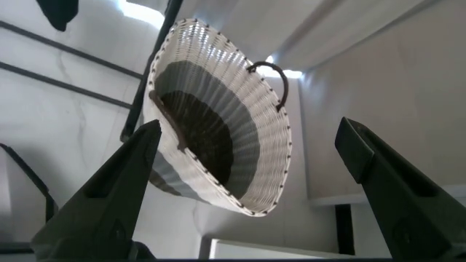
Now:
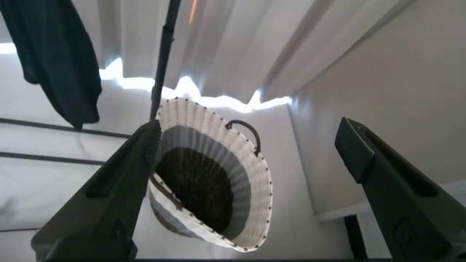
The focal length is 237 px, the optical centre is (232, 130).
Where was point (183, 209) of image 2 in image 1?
[187, 150]
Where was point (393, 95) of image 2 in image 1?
[426, 83]
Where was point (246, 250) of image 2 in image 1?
[253, 214]
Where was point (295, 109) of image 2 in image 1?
[307, 87]
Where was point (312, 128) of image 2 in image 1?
[322, 108]
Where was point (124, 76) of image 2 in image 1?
[128, 0]
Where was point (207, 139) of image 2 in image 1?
[218, 85]
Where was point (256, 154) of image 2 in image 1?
[278, 109]
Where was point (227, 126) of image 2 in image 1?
[250, 70]
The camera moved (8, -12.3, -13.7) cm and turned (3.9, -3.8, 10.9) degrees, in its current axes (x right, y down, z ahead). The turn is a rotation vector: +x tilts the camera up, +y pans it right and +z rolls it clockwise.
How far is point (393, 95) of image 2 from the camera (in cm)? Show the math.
Same point in image 1: (426, 83)
Lens distortion: small
With the camera's turn undone = (426, 83) rotated by (-3.9, 3.8, -10.9) degrees = (438, 59)
Shift in x = 438 - 393 = 45 px
Pixels from centre = 438 - 232 = 206 px
Depth = (focal length * move right - pixels from centre * move ahead) / shift = (237 * 8 - 206 * (-13.7)) / 45 = (1896 - (-2822.2)) / 45 = 4718.2 / 45 = 104.8 cm
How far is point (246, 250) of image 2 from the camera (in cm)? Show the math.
Same point in image 1: (253, 214)
Lens distortion: small
With the camera's turn undone = (253, 214) rotated by (-3.9, 3.8, -10.9) degrees = (287, 226)
Shift in x = 287 - 246 = 41 px
Pixels from centre = 287 - 232 = 55 px
Depth = (focal length * move right - pixels from centre * move ahead) / shift = (237 * 8 - 55 * (-13.7)) / 41 = (1896 - (-753.5)) / 41 = 2649.5 / 41 = 64.6 cm
